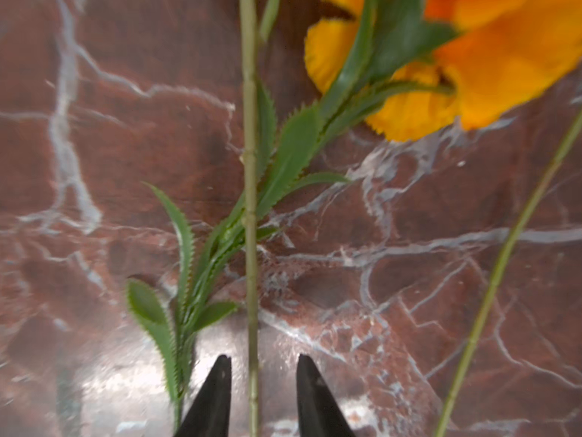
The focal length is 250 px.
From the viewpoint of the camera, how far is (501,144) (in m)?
0.11

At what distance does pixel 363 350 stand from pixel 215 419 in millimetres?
76

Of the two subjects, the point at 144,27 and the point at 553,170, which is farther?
the point at 553,170

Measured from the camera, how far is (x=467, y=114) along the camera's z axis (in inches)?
3.48

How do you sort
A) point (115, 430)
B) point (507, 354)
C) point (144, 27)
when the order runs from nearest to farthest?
point (144, 27)
point (115, 430)
point (507, 354)

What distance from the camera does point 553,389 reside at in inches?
5.33

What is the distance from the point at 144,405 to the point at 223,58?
0.14m

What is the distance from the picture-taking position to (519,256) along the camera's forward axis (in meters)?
0.12

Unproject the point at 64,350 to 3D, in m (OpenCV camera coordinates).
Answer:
(-0.099, 0.054, 0.098)

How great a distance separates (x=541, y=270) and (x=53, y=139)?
0.683ft

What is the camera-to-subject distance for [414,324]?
0.12 m

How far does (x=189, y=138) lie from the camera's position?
9.3 cm

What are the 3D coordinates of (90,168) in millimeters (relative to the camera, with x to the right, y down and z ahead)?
(-78, -18, 89)

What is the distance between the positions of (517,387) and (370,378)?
7.3 centimetres

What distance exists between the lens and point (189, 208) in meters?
0.10

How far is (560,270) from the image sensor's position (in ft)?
0.41

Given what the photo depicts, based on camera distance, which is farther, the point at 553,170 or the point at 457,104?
the point at 553,170

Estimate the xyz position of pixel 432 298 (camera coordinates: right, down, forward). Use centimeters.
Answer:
(6.2, 3.3, 11.9)

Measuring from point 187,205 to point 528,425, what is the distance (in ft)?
0.62

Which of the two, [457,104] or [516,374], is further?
[516,374]

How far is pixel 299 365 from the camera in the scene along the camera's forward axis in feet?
0.29

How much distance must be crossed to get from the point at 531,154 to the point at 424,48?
74mm

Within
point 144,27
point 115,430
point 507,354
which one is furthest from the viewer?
point 507,354
